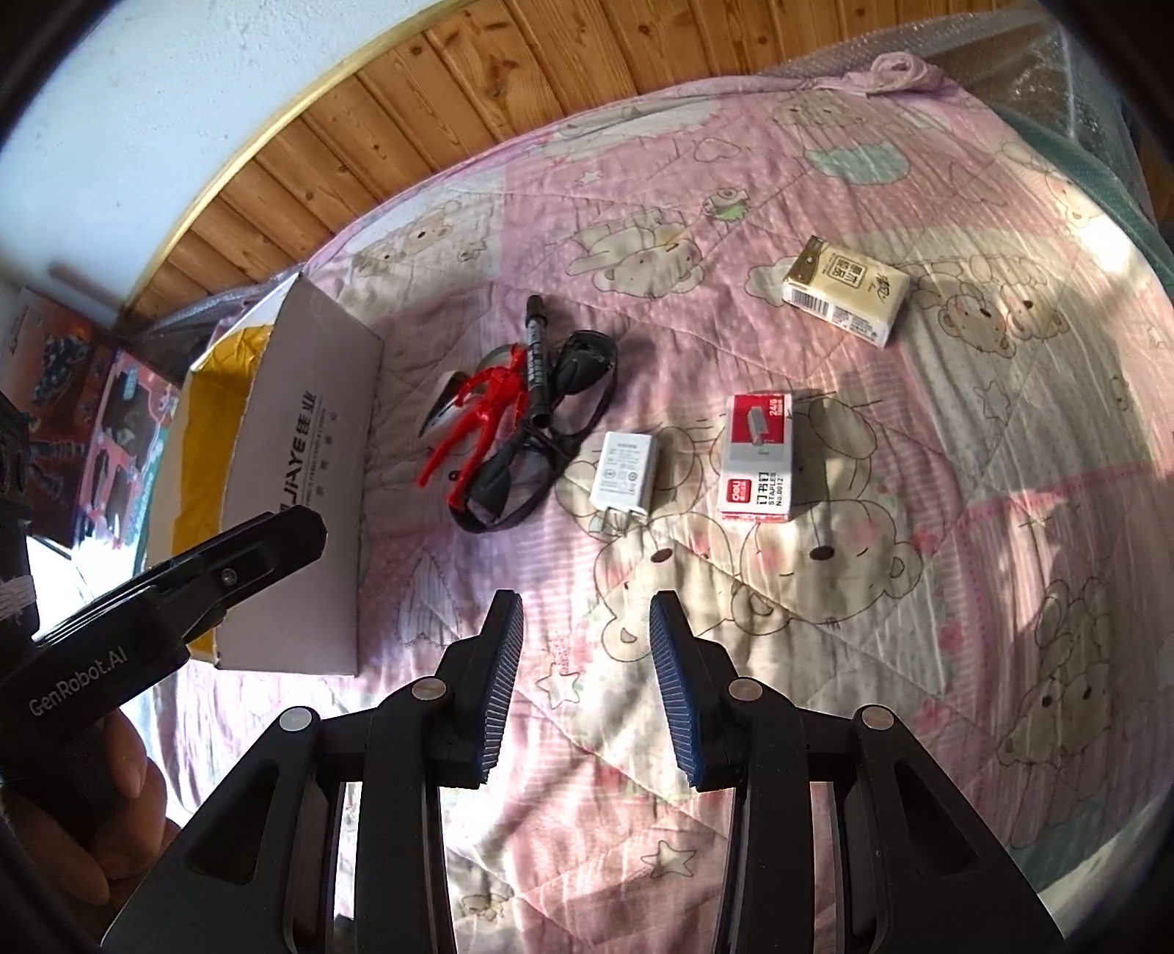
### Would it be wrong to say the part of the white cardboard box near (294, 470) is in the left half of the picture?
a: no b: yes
a

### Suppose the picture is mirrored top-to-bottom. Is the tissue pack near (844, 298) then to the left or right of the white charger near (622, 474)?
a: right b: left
a

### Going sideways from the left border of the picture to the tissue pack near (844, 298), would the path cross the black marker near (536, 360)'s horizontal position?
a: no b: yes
b

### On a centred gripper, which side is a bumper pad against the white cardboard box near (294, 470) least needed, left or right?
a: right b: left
a

